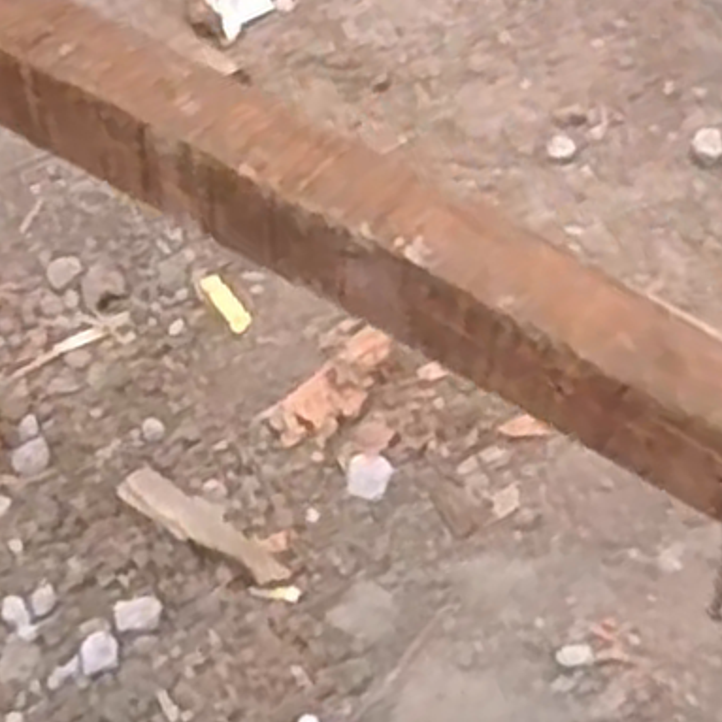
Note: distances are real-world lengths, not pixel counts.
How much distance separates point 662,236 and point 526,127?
147 millimetres

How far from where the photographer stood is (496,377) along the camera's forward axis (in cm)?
45.8

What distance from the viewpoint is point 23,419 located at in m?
0.92

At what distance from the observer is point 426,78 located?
110.4 centimetres

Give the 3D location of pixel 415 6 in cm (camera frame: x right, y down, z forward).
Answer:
(4.7, -30.9, 115.0)

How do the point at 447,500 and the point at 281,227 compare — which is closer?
the point at 281,227

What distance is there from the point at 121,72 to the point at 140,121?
2.4 centimetres

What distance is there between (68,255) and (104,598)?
10.50 inches

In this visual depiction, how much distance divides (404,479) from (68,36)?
47.8 centimetres

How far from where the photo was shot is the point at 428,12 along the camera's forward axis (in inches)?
45.09

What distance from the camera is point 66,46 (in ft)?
1.62

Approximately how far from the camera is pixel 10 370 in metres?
0.94

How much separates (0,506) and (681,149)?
0.58 m

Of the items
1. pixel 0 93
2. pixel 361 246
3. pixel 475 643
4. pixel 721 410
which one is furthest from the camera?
pixel 475 643

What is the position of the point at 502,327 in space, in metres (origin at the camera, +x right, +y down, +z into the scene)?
(0.046, -0.011, 0.434)

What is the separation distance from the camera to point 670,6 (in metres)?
1.15

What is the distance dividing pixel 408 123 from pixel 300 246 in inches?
24.67

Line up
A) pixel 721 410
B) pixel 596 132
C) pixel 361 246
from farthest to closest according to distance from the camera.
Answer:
pixel 596 132
pixel 361 246
pixel 721 410

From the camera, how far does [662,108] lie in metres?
1.09

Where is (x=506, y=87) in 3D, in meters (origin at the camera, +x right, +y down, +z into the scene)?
(0.120, -0.226, 1.097)

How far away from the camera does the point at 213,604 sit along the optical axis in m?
0.85

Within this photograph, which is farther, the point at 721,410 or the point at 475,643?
the point at 475,643

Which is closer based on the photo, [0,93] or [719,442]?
[719,442]
